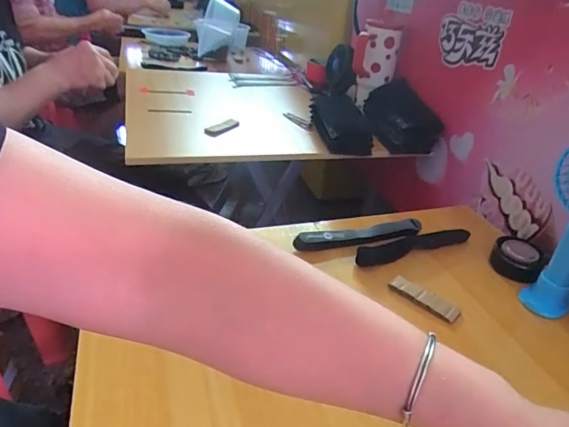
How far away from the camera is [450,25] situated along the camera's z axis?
3.019 feet

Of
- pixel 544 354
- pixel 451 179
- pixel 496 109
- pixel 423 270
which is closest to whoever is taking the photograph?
pixel 544 354

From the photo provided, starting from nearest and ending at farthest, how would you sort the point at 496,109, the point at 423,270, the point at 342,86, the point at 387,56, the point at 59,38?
the point at 423,270 < the point at 496,109 < the point at 387,56 < the point at 342,86 < the point at 59,38

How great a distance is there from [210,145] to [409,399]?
3.061ft

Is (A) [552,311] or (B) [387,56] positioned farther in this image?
(B) [387,56]

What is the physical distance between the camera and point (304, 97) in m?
1.243

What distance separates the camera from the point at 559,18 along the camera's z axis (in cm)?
67.0

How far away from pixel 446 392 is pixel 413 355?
2.4cm

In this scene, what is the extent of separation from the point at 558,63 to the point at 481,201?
268 mm

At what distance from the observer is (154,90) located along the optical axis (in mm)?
1215

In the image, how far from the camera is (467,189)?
2.924ft

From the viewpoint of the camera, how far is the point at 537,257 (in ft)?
1.814

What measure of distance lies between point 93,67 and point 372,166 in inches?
27.30

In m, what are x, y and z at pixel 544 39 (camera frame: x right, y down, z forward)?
(0.457, -0.305, 0.677)

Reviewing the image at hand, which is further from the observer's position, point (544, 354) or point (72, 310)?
point (544, 354)

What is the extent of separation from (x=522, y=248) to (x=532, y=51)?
1.245 feet

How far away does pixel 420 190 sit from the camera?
92.9 centimetres

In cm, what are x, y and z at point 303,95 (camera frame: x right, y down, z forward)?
(6.0, -36.4, 125.5)

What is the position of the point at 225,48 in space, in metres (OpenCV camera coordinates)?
(-0.301, -0.862, 2.172)

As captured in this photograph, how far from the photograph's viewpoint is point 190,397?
355 millimetres

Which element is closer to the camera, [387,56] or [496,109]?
[496,109]

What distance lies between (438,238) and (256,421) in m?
0.396

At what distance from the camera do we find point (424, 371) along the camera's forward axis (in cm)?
21.7
